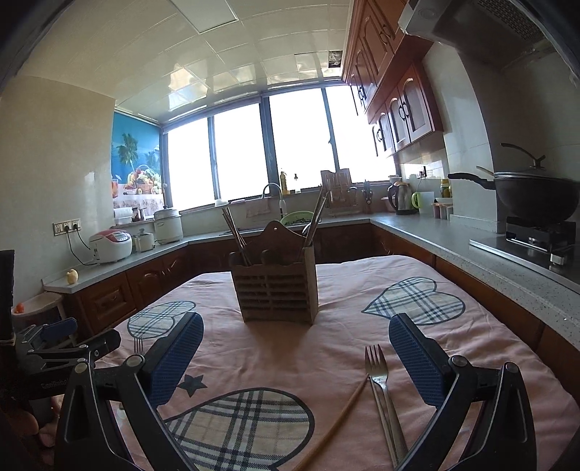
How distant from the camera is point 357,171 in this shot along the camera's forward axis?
194.3cm

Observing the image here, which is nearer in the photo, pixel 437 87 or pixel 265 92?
pixel 437 87

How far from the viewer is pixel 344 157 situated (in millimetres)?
1934

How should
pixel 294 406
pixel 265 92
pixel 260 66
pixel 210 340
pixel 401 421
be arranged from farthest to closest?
pixel 265 92 → pixel 260 66 → pixel 210 340 → pixel 294 406 → pixel 401 421

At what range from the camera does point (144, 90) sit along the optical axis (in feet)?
4.03

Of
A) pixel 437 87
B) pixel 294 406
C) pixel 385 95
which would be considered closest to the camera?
pixel 294 406

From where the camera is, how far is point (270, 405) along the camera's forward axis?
191 mm

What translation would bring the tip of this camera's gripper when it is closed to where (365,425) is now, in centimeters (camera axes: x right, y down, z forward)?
(6.4, 12.6, 1.8)

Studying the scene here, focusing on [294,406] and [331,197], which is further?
[331,197]

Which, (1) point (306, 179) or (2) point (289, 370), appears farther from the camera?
(1) point (306, 179)

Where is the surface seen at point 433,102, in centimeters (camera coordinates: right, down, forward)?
(63.7, -67.0, 71.5)

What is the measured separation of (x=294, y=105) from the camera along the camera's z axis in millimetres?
1879

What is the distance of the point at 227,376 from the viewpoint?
241 mm

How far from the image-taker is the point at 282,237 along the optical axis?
1.317ft

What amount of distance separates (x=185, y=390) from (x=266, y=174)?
203.9 centimetres

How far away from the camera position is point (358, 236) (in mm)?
1419

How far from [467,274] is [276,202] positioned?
1.72 metres

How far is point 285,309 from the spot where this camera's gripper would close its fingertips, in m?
0.25

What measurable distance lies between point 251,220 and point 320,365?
6.058ft

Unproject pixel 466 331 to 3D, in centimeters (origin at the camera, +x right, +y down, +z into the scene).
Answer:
(23.6, 11.5, 22.2)

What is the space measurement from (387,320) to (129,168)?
2278 millimetres

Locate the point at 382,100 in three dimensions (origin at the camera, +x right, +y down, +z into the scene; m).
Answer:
(0.610, -1.019, 1.206)

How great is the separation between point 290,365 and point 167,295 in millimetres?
469

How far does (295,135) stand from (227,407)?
2.15m

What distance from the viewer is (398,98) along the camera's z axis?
3.300 feet

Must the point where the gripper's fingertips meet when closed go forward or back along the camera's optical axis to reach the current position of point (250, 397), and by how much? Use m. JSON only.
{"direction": "forward", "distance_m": 0.075}

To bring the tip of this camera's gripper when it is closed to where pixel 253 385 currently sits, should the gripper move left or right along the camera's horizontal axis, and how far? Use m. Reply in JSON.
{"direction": "left", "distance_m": 0.050}
